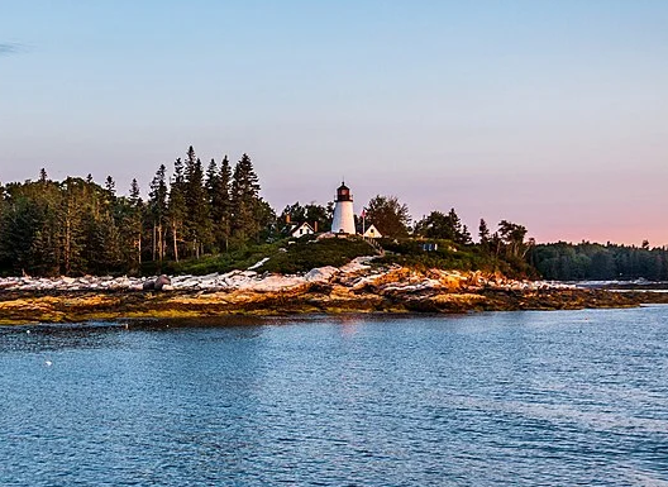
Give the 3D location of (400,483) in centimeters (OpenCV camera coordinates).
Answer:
(189, 693, 2408)

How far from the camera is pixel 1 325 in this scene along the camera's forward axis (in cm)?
7492

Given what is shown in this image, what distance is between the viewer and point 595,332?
81.8 m

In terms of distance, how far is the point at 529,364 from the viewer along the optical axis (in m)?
53.0

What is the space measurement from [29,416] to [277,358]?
2217cm

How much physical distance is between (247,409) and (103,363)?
1767 centimetres

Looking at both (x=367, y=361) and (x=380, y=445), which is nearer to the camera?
(x=380, y=445)

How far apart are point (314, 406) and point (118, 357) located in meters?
21.3

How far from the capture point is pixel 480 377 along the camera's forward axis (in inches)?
1837

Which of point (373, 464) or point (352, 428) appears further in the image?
point (352, 428)

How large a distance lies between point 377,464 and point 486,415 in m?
9.91

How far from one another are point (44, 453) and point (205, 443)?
5518 mm

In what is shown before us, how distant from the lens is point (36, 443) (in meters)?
28.5

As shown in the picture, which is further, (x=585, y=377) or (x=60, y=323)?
(x=60, y=323)

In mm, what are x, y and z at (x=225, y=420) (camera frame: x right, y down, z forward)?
(-4402, 7203, 33369)

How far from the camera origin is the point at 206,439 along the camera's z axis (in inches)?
1175

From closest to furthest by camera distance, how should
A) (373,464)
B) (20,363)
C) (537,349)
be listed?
(373,464) < (20,363) < (537,349)

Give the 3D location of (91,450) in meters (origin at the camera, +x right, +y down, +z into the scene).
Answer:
(-8.22, 7.06, 27.59)

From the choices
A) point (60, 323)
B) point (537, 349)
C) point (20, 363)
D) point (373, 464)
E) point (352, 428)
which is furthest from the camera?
point (60, 323)

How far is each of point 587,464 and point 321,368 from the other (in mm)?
24521

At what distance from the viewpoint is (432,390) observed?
41866 mm

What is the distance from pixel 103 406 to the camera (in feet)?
118

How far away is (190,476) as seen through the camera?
24.8 metres
